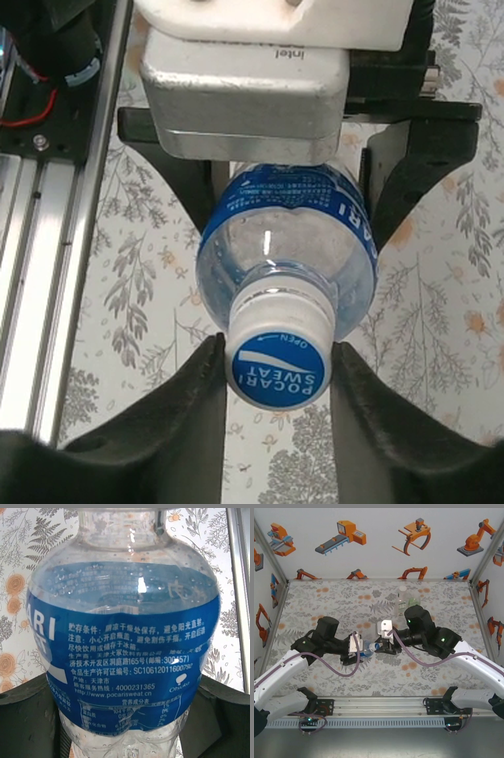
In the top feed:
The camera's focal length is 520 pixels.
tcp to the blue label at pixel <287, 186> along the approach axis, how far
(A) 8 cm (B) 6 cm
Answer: (B) 6 cm
